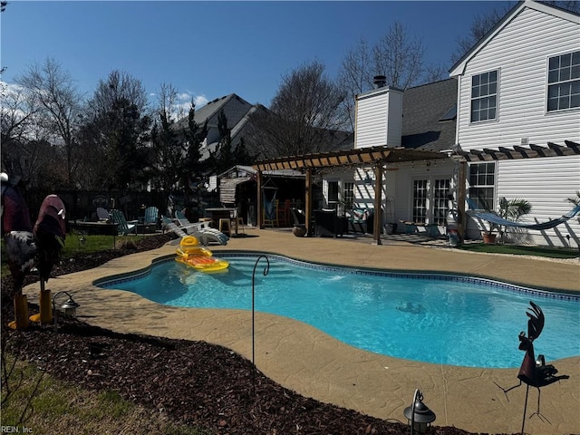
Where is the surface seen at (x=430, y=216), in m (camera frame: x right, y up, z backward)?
(5.16, 0.05, -13.84)

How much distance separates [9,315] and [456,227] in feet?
36.5

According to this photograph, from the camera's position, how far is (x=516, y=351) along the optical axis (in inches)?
199

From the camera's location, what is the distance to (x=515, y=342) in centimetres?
536

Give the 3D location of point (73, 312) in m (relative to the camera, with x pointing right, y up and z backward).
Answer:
(-2.63, -1.15, -4.58)

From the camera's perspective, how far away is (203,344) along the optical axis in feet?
13.0

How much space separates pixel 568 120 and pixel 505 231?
3558 millimetres

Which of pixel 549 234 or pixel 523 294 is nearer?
pixel 523 294

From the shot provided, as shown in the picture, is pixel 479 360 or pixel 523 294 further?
pixel 523 294

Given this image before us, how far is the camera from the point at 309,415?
268cm

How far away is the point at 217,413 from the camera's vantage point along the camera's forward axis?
2684mm

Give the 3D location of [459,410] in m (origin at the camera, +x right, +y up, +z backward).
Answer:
(1.28, -1.45, -2.82)

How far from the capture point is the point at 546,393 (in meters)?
3.06

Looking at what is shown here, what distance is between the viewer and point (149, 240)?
12.2 metres

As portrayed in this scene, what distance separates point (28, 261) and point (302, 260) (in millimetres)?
6554

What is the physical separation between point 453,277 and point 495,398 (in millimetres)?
5335

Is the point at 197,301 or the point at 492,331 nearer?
the point at 492,331

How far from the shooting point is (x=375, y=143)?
1527 centimetres

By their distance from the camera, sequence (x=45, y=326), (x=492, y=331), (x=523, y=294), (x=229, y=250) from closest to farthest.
(x=45, y=326), (x=492, y=331), (x=523, y=294), (x=229, y=250)

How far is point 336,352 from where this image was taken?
3.93 metres

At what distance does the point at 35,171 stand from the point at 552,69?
67.0 feet

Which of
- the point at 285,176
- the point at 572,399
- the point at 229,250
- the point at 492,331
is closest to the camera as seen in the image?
the point at 572,399

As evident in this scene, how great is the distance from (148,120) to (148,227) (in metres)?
14.4
